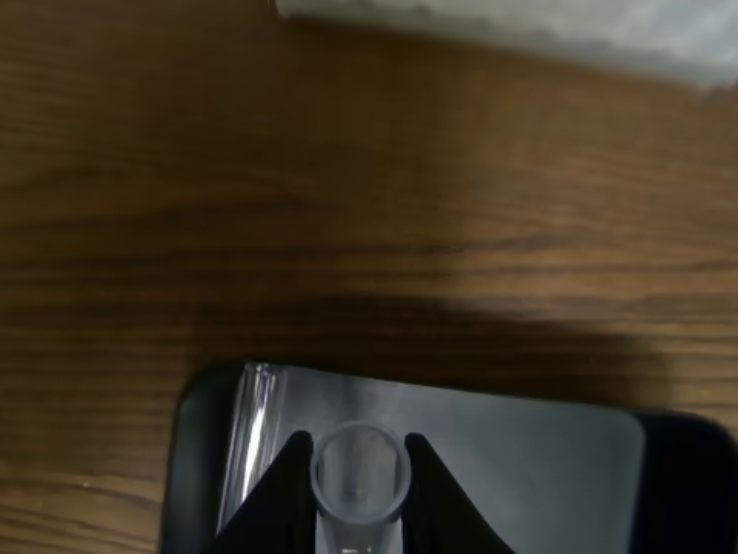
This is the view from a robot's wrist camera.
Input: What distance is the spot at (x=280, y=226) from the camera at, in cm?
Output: It's 19.6 centimeters away.
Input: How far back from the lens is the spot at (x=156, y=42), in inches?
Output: 7.7 inches or so.
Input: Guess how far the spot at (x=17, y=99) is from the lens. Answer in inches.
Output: The camera is 7.6 inches from the spot at (x=17, y=99).
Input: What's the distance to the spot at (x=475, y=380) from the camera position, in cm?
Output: 19.9 centimeters, roughly.
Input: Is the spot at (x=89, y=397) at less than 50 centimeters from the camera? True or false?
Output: true
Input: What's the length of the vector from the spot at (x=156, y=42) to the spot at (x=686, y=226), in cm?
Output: ~22.9 centimeters
